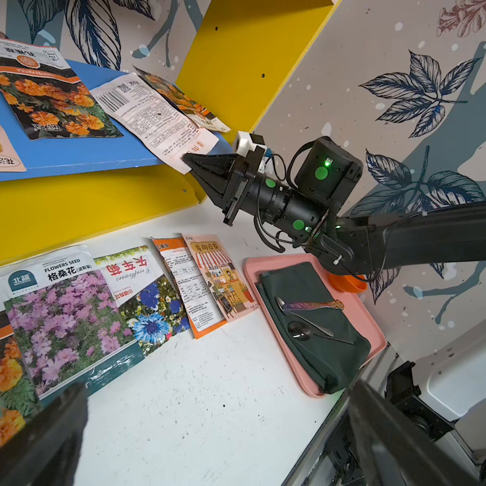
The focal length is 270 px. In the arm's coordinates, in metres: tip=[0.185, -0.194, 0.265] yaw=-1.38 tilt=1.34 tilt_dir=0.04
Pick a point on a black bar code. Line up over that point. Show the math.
Black bar code: pixel (115, 101)
Spot straight below the gripper: below the image
Offset right in the image: about -0.111 m
Offset up in the image: about 0.382 m
Image right, in the arm's axes = (cos(yaw), sin(yaw)) = (cos(-1.38), sin(-1.38)) = (0.190, -0.982)
Image up, in the arm's axes = (-sin(yaw), cos(yaw)) = (0.982, 0.190)
Move = offset right * image right + offset up * image up = -0.111 * (0.190, -0.982) + 0.382 * (0.982, 0.190) = (0.354, 0.182) m
Goal = tip + move = (0.185, -0.194) + (0.354, 0.182) = (0.539, -0.012) m
Length of the move = sqrt(0.354^2 + 0.182^2) = 0.398 m
Lined up already (within 0.02 m)? 0.398 >= 0.02, so no
